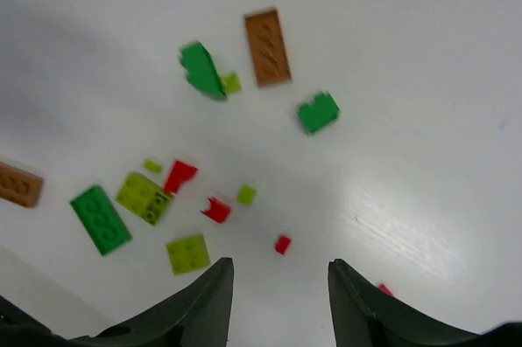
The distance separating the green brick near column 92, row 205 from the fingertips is 10.6 in.
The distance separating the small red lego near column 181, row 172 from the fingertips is 8.0 in.
